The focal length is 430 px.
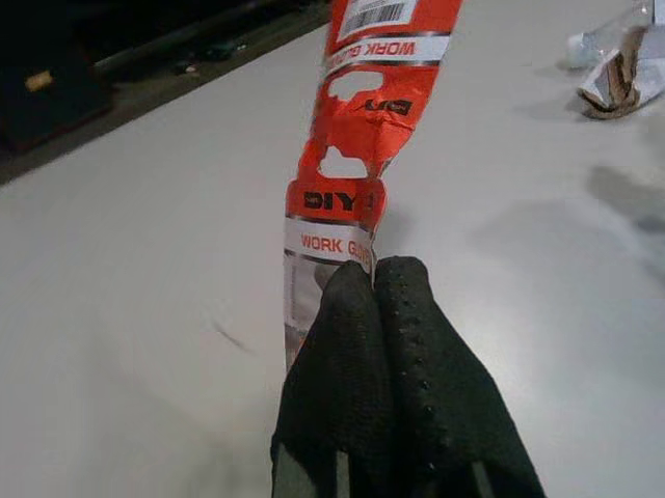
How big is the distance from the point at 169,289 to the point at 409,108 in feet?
0.680

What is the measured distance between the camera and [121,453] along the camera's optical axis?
0.182 m

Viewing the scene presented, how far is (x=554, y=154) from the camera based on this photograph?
0.955 feet

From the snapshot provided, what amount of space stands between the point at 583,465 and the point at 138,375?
19.8cm

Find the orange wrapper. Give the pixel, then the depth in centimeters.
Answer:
[366,134], 10.6 centimeters

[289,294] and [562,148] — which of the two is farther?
[562,148]

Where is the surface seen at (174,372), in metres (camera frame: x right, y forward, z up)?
(-0.082, 0.211, -0.062)

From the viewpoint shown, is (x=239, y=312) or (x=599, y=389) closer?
(x=599, y=389)

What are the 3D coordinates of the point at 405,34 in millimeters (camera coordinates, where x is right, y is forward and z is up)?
(17, 106, 54)

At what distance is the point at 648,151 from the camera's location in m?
0.272

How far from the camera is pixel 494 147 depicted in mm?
312

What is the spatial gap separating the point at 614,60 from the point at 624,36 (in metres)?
0.021

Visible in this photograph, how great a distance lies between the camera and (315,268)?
11.7cm

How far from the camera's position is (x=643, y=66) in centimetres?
29.4

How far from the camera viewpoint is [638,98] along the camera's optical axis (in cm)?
29.5

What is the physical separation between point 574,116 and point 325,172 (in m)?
0.289

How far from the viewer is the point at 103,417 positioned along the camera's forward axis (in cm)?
19.8

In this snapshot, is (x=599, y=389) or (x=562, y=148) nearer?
(x=599, y=389)
